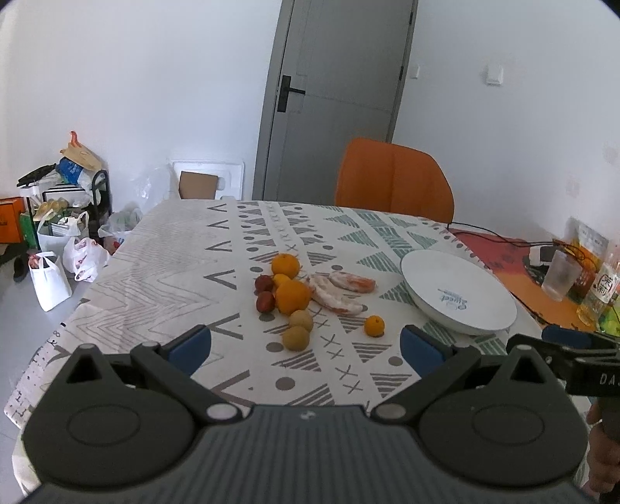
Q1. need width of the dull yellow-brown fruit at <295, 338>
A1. 2.8 cm

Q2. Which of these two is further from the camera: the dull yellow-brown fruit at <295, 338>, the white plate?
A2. the white plate

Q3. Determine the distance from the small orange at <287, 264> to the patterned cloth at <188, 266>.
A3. 14.1 cm

